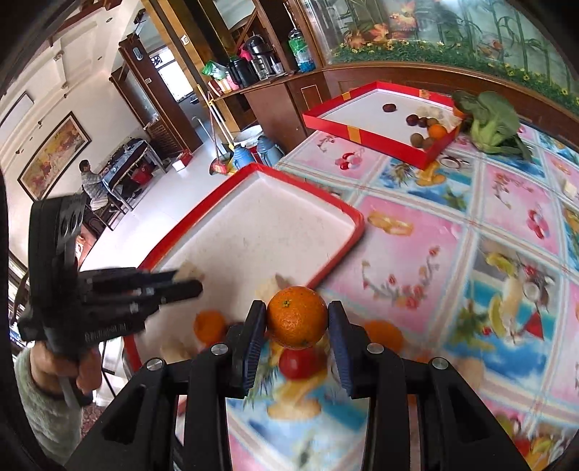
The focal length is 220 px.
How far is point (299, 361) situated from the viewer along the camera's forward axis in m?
0.151

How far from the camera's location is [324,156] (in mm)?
329

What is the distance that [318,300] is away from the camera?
0.116m

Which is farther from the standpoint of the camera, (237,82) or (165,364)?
(237,82)

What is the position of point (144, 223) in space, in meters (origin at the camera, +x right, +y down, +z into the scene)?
(-1.857, -0.325, 2.268)

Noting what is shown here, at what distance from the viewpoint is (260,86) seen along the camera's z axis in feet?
3.853

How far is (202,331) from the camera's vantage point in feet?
0.601

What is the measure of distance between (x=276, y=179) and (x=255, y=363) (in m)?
0.258

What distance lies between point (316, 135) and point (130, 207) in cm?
360.5

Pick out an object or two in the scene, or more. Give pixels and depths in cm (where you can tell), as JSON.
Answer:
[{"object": "patterned tablecloth", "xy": [507, 203]}, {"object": "tomato", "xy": [300, 362], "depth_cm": 15.0}]

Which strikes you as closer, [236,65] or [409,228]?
[409,228]

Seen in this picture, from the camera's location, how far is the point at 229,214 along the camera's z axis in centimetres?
30.4

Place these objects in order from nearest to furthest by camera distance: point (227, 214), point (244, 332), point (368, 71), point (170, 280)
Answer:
point (244, 332) → point (170, 280) → point (227, 214) → point (368, 71)

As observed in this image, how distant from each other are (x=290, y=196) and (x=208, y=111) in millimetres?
2007

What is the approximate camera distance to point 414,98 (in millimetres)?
367

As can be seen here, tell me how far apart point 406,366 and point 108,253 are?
136.03 inches

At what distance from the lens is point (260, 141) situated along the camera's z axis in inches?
57.67

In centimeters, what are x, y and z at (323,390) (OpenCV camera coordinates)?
(2.2, 11.4, 15.4)
